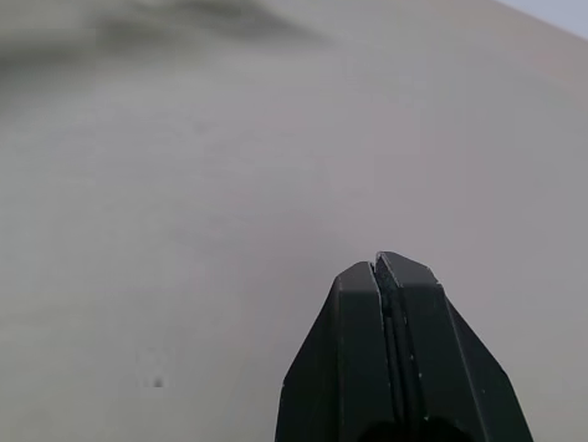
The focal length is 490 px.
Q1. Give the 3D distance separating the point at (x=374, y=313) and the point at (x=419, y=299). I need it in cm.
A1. About 0.7 cm apart.

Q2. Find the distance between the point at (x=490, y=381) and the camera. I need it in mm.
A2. 61 mm from the camera.

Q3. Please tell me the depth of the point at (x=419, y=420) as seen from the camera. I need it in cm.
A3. About 5.7 cm.

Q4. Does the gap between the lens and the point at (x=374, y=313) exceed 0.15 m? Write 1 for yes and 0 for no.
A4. 0

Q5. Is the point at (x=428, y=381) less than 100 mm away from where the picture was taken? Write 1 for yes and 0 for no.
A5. 1

